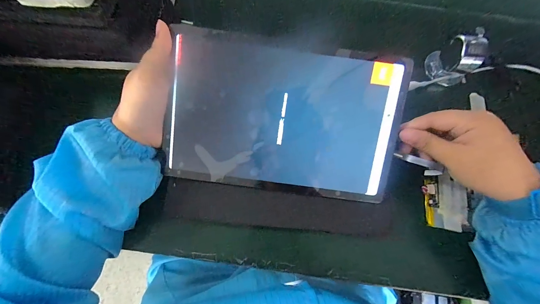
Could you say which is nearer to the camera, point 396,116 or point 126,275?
point 396,116

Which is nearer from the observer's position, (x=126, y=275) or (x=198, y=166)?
(x=198, y=166)

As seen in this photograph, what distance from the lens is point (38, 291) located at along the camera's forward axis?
7.38 inches

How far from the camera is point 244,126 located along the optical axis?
0.784 ft

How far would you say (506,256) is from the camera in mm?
212

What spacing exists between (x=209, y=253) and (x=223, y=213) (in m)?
0.047

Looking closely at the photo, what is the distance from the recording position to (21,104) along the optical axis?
0.264 meters

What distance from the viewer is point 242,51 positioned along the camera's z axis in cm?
22.6

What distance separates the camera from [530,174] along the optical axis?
0.649 ft

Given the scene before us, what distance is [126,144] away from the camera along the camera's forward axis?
21.8 centimetres

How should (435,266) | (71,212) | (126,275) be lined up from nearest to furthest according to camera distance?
(71,212)
(435,266)
(126,275)

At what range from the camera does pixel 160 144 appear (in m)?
0.242

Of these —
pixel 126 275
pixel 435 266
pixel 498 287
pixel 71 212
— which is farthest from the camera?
pixel 126 275

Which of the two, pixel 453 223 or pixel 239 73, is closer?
pixel 239 73

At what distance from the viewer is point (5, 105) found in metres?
0.252

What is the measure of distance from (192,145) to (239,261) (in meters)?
0.138

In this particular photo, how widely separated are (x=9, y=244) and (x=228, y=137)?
199mm

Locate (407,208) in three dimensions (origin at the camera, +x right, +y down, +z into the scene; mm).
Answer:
(168, 70, 283)

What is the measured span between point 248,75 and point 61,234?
217mm

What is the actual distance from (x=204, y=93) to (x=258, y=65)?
61 millimetres

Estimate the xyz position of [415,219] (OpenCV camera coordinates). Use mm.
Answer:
(176, 81, 279)

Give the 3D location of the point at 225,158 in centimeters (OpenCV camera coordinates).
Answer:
(-4.8, 0.7, 24.6)

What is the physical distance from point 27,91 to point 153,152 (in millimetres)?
175
